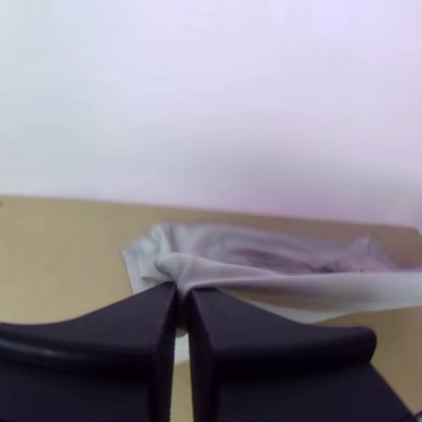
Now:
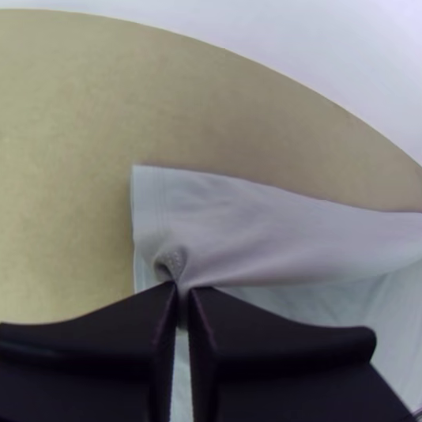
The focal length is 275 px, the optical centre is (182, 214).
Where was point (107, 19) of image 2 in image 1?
[108, 202]
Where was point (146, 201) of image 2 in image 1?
hidden
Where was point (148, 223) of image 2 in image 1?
hidden
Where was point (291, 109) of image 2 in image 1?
[235, 239]
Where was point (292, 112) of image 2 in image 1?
[236, 241]
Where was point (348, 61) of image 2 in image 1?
[276, 184]
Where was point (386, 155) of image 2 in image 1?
[330, 237]
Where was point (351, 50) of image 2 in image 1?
[276, 176]
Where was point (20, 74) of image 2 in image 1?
[67, 253]
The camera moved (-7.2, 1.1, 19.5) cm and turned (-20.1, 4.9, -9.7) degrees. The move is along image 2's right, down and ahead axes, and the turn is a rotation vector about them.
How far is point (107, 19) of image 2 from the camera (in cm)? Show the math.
In image 1: (108, 202)
Lens distortion: too large to triangulate
Estimated depth ≈ 24.7 cm
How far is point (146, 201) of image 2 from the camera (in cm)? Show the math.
In image 1: hidden, so can't triangulate
Estimated depth ≈ 18.5 cm
